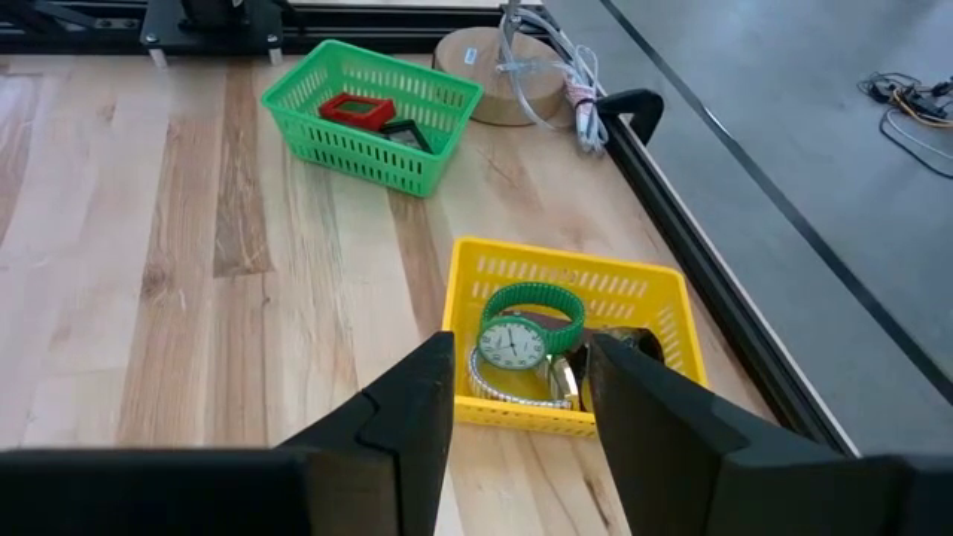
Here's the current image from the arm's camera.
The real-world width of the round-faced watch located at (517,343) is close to 2.4 inches.
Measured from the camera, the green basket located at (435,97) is 17.4 inches away.
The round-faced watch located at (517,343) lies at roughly 11.4 inches from the camera.
